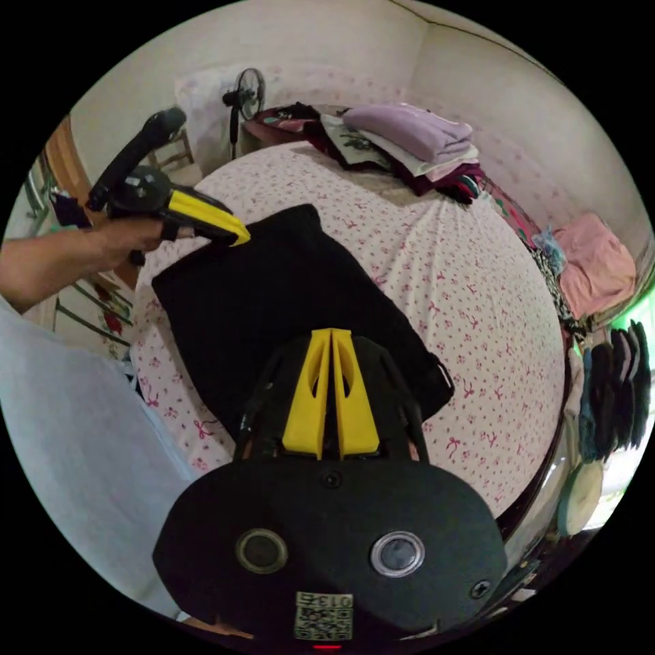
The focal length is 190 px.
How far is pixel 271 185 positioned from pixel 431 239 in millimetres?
390

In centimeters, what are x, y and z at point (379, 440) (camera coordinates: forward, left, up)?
(6.1, -1.8, -3.8)

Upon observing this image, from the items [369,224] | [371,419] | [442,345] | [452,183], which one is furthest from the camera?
[452,183]

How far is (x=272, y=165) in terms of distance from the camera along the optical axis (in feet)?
1.35

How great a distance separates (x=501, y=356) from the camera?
0.941ft

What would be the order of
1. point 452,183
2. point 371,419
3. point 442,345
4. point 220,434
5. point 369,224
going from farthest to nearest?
point 452,183, point 369,224, point 442,345, point 220,434, point 371,419

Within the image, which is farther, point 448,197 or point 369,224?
point 448,197

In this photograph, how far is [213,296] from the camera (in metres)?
0.22

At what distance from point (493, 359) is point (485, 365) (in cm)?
3.2

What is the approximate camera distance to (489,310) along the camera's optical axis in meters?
0.32

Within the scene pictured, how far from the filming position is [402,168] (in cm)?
40.1

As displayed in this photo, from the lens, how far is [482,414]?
241 mm

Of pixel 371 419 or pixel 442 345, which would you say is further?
pixel 442 345

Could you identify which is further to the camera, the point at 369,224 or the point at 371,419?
the point at 369,224

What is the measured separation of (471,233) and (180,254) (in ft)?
2.34

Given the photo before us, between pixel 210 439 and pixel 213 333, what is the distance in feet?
0.42

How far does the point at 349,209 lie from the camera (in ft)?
1.18

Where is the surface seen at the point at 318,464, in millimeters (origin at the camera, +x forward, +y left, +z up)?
(48, 3, -38)

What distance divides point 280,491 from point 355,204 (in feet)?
1.54

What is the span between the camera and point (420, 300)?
29.5 cm

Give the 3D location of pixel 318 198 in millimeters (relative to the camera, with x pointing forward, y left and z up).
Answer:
(362, 22, 295)

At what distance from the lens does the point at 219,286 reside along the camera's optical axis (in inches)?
8.78

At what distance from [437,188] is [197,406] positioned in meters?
0.85
